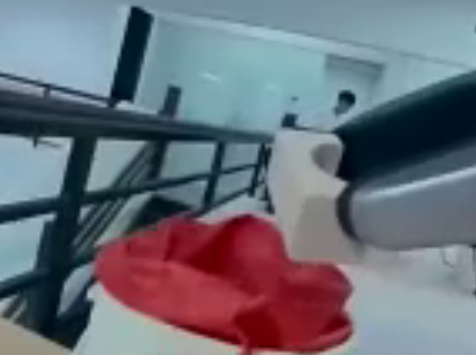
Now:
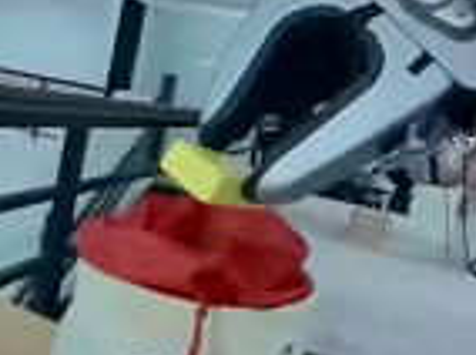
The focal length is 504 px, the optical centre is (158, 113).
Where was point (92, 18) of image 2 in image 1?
[97, 27]
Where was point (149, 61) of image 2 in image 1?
[153, 73]
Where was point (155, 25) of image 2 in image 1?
[161, 36]
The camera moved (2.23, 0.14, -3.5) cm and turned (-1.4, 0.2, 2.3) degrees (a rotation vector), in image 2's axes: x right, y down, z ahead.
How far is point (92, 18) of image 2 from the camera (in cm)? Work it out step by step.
Same point in image 1: (97, 27)
Lens distortion: small
With the camera's turn undone = (97, 27) rotated by (1.4, -0.2, -2.3) degrees = (91, 17)
Disparity in x = 91 − 92 = -1 px, too small to triangulate
Depth by eye ≈ 582.2 cm
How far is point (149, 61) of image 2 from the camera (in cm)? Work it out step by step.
Same point in image 1: (153, 73)
Lens distortion: small
With the camera's turn undone = (153, 73) rotated by (1.4, -0.2, -2.3) degrees = (149, 61)
Disparity in x = 149 − 149 = 0 px, too small to triangulate
Depth by eye ≈ 583.6 cm
